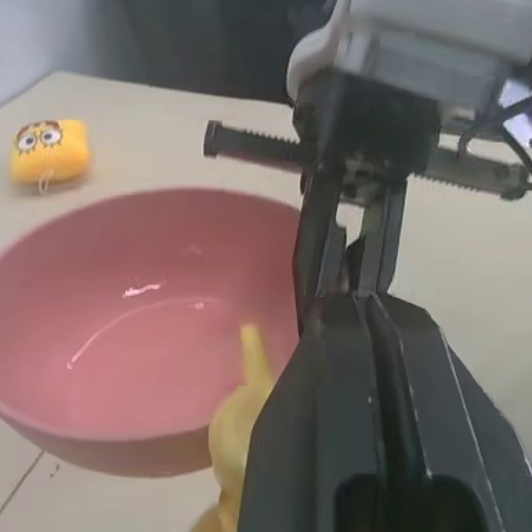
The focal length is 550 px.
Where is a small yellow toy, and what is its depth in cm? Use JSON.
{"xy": [47, 151], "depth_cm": 54.3}
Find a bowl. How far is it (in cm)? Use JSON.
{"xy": [120, 344], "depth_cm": 23.7}
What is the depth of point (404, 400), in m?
0.065
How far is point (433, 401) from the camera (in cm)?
6.4
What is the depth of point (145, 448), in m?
0.158
